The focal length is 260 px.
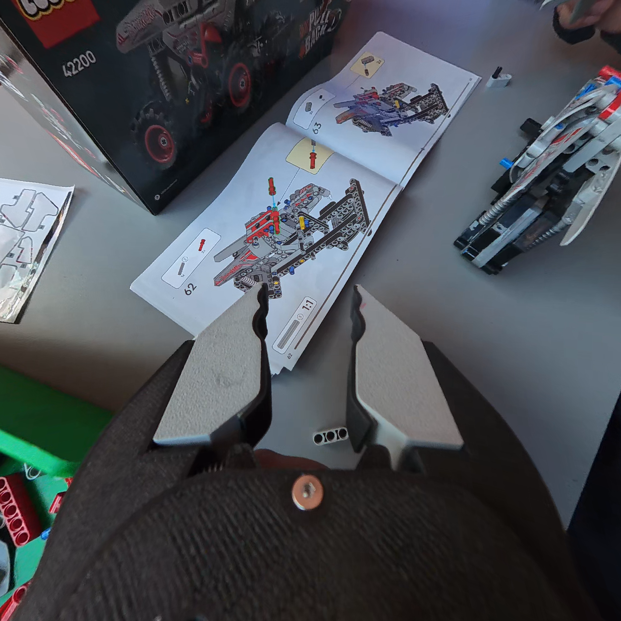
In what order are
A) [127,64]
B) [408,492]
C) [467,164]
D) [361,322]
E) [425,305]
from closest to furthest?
[408,492]
[361,322]
[127,64]
[425,305]
[467,164]

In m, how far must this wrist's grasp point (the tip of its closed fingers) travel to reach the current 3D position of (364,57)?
0.300

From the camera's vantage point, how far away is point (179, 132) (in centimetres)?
18.9

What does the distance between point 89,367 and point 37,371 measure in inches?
1.30

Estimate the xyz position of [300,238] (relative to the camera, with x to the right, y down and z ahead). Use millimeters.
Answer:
(-8, -58, 207)

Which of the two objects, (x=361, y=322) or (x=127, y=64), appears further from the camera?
(x=127, y=64)

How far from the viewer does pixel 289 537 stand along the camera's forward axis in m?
0.044

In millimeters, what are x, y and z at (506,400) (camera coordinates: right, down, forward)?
(139, 64, 185)

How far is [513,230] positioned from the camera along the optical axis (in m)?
0.171

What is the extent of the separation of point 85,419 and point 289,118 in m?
0.273

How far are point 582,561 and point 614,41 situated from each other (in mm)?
486

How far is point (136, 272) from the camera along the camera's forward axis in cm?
20.0

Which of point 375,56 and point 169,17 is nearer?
point 169,17

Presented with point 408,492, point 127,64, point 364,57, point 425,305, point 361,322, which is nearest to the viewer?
point 408,492

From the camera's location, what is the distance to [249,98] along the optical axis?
226mm

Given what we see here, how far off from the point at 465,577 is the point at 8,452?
11.4 centimetres

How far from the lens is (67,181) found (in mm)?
220

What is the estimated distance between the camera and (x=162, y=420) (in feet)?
0.218

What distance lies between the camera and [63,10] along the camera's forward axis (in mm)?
112

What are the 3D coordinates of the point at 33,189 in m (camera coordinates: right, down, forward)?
(-0.229, -0.100, 0.216)

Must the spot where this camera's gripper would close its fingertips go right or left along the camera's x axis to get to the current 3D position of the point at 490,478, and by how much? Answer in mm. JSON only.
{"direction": "right", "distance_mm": 39}

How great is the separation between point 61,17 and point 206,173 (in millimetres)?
119

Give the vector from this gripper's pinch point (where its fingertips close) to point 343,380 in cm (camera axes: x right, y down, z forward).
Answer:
(2.3, 6.4, 3.2)

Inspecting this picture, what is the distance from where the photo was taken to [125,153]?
6.57 inches

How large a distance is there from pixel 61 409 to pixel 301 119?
0.274 m

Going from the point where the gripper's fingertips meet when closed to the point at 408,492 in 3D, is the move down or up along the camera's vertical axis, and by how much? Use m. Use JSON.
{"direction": "down", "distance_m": 0.050}
